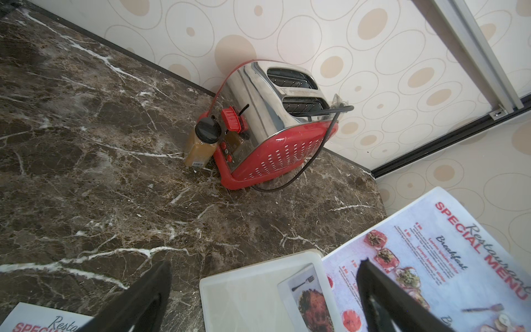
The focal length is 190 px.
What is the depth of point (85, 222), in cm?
26.3
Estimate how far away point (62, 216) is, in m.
0.253
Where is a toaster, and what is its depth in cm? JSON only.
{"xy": [268, 108], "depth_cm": 30.5}
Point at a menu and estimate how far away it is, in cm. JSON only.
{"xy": [432, 248], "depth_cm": 17.3}
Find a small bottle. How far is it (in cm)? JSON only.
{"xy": [203, 137], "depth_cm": 31.1}
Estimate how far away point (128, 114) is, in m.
0.360
